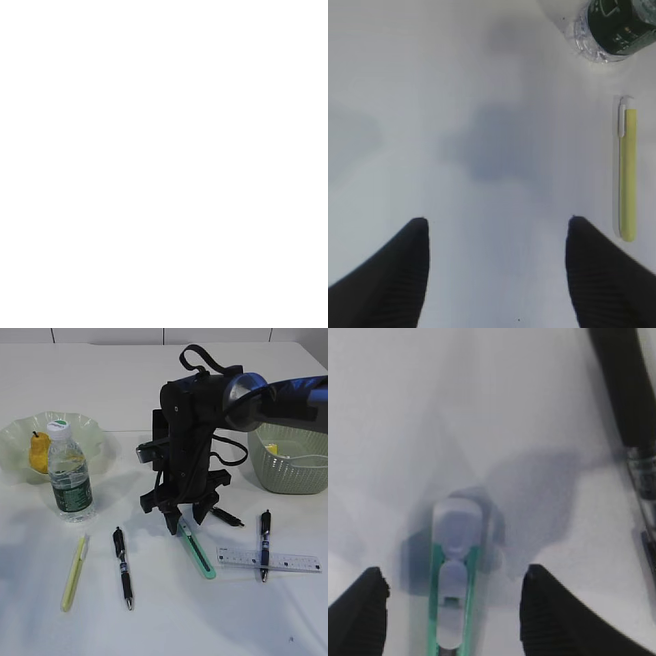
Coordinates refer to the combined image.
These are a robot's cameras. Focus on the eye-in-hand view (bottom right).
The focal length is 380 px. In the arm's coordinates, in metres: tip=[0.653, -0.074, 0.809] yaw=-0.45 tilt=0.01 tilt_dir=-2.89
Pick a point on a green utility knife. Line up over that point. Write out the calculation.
Green utility knife: pixel (451, 635)
Spot straight below the gripper: (451, 577)
Offset right in the picture ~ 0.000 m
Offset up in the picture ~ -0.021 m
Picture right, in the arm's axes = (cos(yaw), sin(yaw)) = (cos(-0.45), sin(-0.45)) = (0.900, -0.435)
Picture up, in the arm's axes = (-sin(yaw), cos(yaw)) = (0.435, 0.900)
Move = offset right * picture right + offset up * picture up = 0.000 * (0.900, -0.435) + (-0.021) * (0.435, 0.900) = (-0.009, -0.019) m
Target = tip + move = (0.653, -0.074) + (-0.009, -0.019) = (0.644, -0.093) m
Distance to move = sqrt((-0.009)**2 + (-0.019)**2) = 0.021 m
Lined up to begin with (within 0.02 m)? 0.021 >= 0.02, so no
